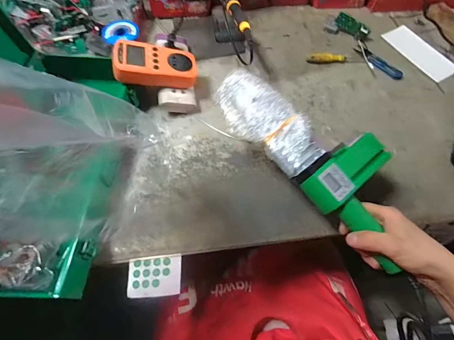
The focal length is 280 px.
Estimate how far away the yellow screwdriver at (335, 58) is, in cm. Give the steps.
Edges: (306, 58), (363, 58)
Actual span across the line of sight ≈ 11.5 cm
Span in the image = 363 - 306 = 57 px
Depth = focal length · actual span / span in the image = 280 · 11.5 / 57 = 56.5 cm
